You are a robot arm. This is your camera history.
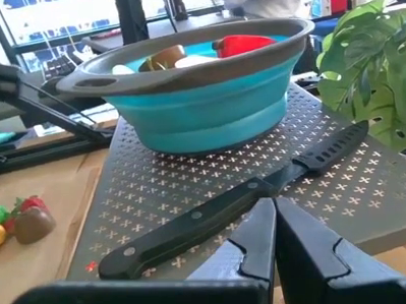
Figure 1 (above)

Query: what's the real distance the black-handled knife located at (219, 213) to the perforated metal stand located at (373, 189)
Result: 0.093 m
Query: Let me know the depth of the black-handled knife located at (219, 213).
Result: 0.185 m
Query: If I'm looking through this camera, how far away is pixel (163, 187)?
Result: 0.247 m
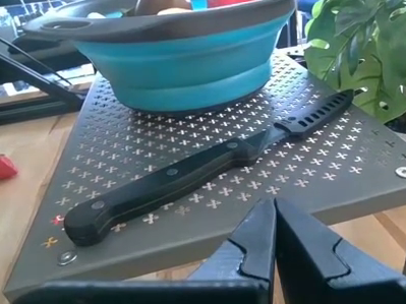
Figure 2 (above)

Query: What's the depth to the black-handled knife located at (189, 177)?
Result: 0.178 m
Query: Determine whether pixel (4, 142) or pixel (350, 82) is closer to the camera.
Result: pixel (350, 82)
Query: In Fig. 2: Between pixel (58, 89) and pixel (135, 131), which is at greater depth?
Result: pixel (58, 89)
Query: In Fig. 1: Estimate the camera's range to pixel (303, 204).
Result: 0.191 m
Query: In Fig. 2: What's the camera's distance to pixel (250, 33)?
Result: 0.215 m
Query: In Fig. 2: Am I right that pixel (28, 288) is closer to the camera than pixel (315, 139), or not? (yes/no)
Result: yes
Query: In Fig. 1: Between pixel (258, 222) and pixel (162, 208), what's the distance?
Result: 0.147 m
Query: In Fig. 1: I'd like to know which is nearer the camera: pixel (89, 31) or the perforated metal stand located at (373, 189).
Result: the perforated metal stand located at (373, 189)
